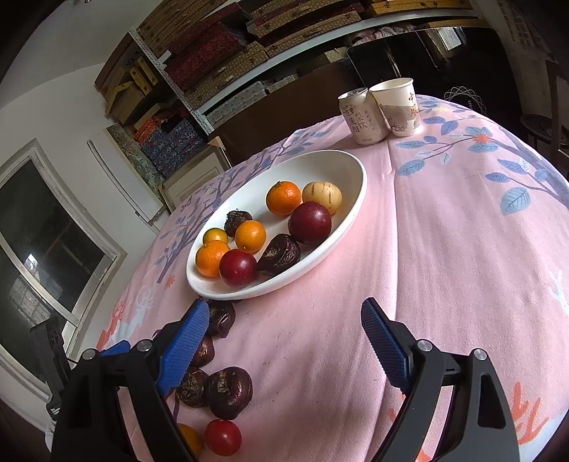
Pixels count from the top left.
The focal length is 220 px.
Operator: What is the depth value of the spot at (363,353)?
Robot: Along the camera's viewing axis, the spot at (363,353) is 124mm out.
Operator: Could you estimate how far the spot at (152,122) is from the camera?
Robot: Seen from the camera, the spot at (152,122) lies at a depth of 1217mm.
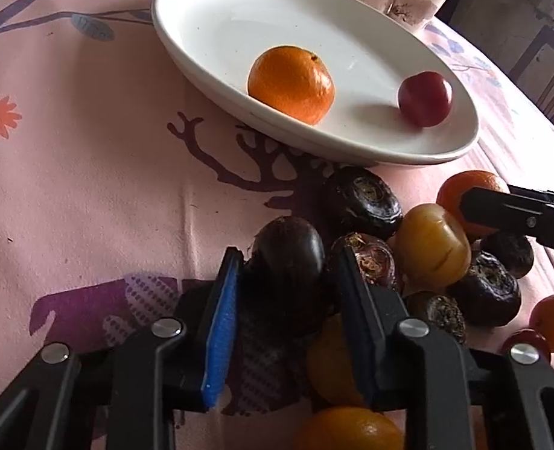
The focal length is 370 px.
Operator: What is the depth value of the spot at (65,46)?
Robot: Along the camera's viewing axis, the spot at (65,46) is 192mm out.
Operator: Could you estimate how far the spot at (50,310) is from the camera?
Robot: Seen from the camera, the spot at (50,310) lies at a depth of 115mm.
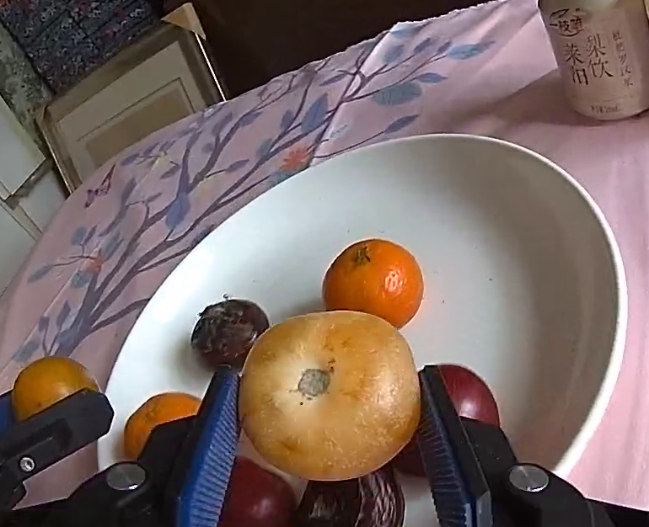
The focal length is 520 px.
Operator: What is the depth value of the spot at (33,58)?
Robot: Along the camera's viewing axis, the spot at (33,58) is 1387mm out.
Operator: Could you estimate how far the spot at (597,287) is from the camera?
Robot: Seen from the camera, the spot at (597,287) lies at a depth of 173mm.
